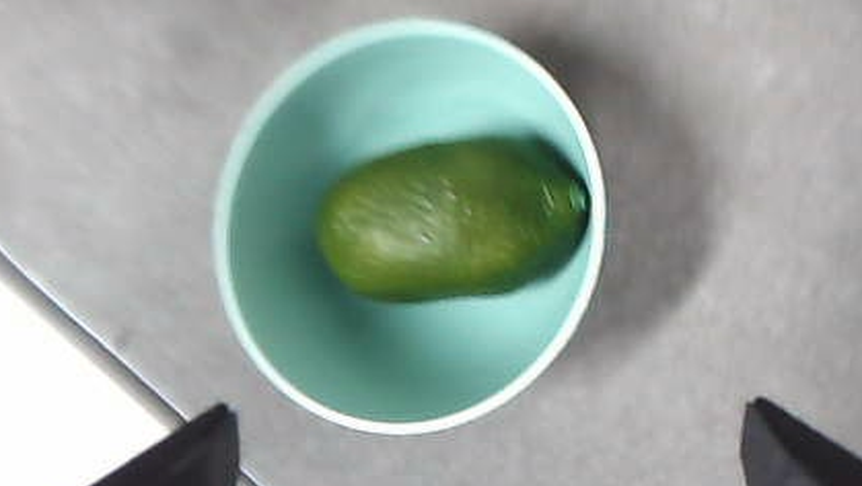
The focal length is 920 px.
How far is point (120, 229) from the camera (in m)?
0.363
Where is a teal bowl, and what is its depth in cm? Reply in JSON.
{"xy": [404, 83], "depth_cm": 30.1}
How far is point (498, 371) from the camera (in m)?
0.275
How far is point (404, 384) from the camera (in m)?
0.286
